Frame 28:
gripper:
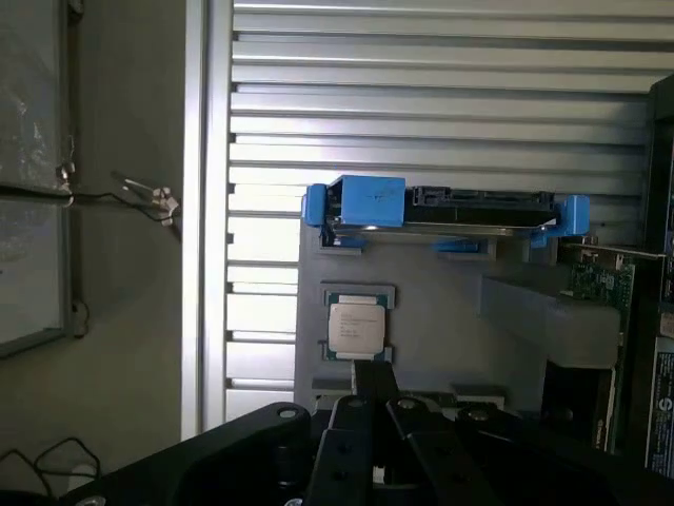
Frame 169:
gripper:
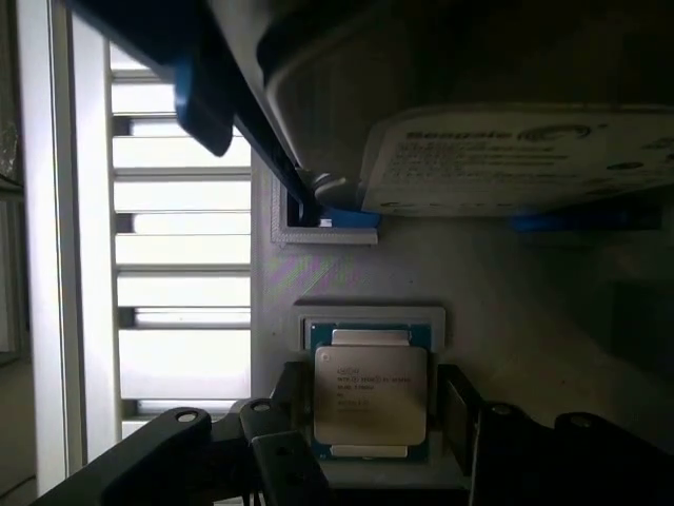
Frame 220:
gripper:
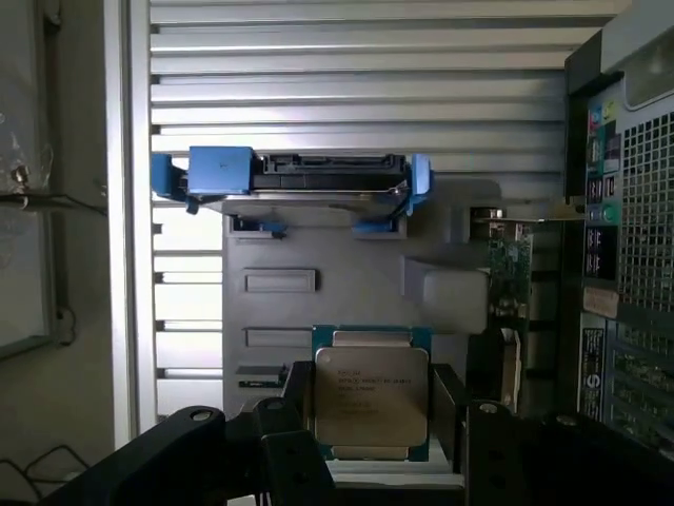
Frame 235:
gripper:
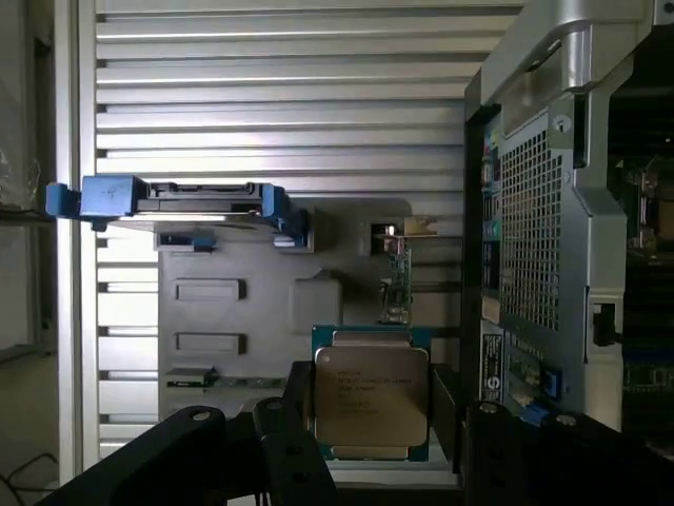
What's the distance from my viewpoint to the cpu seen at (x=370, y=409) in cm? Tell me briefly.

Somewhere near 13.5 centimetres.

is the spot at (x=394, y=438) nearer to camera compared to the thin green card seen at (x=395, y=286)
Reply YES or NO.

YES.

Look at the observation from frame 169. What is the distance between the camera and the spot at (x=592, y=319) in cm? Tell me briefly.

Around 16.3 centimetres.

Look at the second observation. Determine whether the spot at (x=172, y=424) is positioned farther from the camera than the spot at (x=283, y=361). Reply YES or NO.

NO.

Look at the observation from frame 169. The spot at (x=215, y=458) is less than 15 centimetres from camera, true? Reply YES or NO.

YES.

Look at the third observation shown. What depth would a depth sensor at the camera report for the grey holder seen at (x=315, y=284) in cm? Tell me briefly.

Roughly 32.6 centimetres.

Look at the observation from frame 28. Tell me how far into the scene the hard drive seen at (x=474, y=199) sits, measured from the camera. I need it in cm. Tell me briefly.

Close to 17.6 centimetres.

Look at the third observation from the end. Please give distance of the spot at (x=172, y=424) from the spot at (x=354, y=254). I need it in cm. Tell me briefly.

Close to 9.1 centimetres.

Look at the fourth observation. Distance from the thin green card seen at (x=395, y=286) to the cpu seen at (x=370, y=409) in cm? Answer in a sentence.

I get 16.9 centimetres.

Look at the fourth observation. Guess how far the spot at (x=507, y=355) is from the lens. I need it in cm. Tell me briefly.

33.3 centimetres, roughly.

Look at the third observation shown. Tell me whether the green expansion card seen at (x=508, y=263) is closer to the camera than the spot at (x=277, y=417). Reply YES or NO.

NO.

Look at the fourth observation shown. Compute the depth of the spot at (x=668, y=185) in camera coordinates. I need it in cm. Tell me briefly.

Roughly 33.2 centimetres from the viewpoint.

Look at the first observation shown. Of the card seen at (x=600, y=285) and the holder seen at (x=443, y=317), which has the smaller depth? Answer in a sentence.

The closer one is the card.

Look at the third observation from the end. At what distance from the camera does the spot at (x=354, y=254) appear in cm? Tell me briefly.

16.4 centimetres or so.

